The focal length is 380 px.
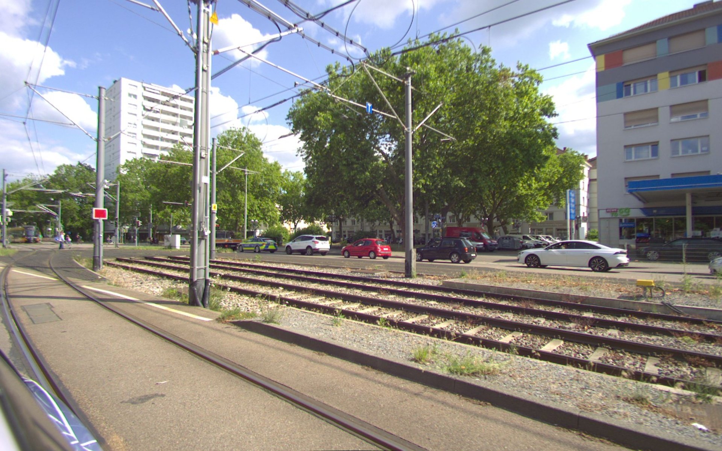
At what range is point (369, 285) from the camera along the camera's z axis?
12771mm

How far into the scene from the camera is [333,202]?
40.6 meters

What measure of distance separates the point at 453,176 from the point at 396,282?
2805cm

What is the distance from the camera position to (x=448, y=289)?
36.4ft

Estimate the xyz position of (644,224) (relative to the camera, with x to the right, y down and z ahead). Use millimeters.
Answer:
(30801, 51, 39946)

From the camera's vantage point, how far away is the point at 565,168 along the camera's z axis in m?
58.6

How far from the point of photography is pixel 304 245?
3091cm

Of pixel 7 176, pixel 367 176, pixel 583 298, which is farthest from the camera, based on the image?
pixel 7 176

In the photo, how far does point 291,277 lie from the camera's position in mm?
15191

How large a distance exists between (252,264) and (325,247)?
9.80m

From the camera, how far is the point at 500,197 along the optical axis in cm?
5846

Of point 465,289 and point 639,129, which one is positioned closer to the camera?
point 465,289

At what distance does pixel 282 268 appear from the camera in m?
18.4

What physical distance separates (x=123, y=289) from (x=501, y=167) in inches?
1394

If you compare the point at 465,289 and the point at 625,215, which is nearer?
the point at 465,289

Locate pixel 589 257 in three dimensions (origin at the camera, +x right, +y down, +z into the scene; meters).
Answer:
(10.58, 1.44, 16.93)

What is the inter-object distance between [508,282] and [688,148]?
34690 mm

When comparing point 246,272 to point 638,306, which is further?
point 246,272

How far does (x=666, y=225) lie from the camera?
1234 inches

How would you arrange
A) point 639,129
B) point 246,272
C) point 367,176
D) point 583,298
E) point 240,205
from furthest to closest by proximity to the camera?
point 240,205 > point 639,129 > point 367,176 > point 246,272 > point 583,298

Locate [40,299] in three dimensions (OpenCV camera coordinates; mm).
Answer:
(-7098, 1644, 8448)

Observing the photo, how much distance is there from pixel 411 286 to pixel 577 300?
15.0 feet

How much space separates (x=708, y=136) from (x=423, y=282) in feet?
105
